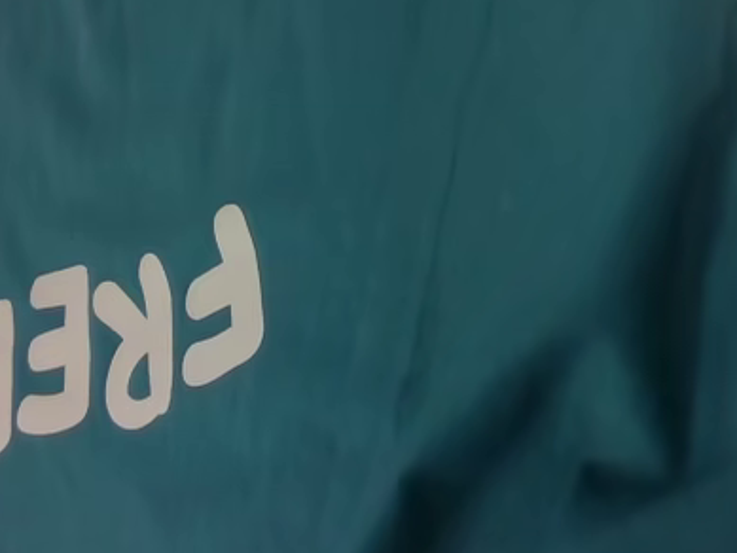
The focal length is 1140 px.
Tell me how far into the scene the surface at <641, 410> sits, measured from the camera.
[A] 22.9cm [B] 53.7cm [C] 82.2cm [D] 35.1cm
A

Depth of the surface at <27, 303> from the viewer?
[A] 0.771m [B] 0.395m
B

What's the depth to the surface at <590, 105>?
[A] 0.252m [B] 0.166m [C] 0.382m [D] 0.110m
A

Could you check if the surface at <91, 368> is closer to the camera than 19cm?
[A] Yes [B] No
B

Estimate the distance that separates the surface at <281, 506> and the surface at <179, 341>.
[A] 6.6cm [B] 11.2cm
A

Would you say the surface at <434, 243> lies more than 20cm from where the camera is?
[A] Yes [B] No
A

